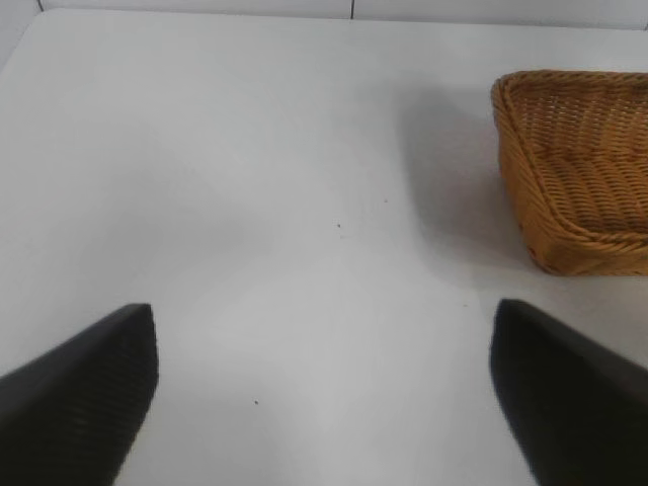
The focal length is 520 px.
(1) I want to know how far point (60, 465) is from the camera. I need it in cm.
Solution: Looks like 8.2 centimetres.
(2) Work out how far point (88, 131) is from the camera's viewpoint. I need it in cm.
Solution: 51.5 centimetres, roughly.
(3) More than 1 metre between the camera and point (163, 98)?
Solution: No.
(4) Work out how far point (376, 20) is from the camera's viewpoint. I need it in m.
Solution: The camera is 0.672 metres from point (376, 20).
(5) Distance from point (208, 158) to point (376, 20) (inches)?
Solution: Approximately 12.4 inches.
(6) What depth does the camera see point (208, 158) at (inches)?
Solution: Its depth is about 19.8 inches.
